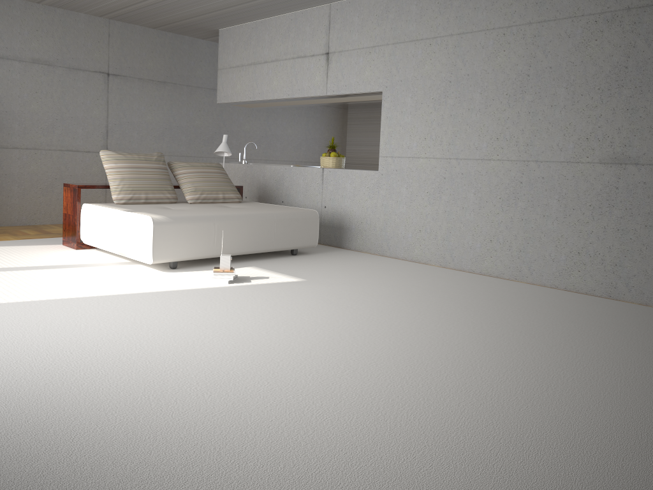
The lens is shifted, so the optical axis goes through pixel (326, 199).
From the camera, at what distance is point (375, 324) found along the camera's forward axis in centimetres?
383

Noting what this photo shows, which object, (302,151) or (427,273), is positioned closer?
(427,273)

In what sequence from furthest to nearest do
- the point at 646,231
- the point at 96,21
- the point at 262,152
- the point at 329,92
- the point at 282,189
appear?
the point at 262,152 > the point at 96,21 > the point at 282,189 > the point at 329,92 > the point at 646,231

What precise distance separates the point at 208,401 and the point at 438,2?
5072 mm

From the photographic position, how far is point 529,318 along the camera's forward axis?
417 centimetres

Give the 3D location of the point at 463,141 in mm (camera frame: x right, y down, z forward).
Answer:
(1452, -612, 5955)

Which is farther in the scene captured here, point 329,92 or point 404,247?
point 329,92

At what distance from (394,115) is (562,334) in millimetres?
3482

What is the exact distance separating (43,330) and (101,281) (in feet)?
4.61

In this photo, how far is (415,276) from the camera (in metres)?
5.57

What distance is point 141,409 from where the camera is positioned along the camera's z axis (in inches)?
93.8

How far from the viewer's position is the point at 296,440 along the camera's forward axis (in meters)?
2.18

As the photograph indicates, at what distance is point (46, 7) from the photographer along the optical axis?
8.04 metres

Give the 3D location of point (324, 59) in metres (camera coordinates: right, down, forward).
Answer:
(-0.03, -1.85, 7.40)

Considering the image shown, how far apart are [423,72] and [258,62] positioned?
3.00 metres

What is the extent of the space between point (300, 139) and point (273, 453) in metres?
9.86

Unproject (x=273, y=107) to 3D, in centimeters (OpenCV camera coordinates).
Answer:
(-87, -153, 932)

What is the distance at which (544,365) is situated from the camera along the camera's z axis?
3150 millimetres

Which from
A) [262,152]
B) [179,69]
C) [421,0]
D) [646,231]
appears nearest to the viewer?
[646,231]

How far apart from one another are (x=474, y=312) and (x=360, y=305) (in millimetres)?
864

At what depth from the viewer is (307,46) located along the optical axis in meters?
7.62

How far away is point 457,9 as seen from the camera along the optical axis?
19.6ft

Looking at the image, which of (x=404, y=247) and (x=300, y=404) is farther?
(x=404, y=247)
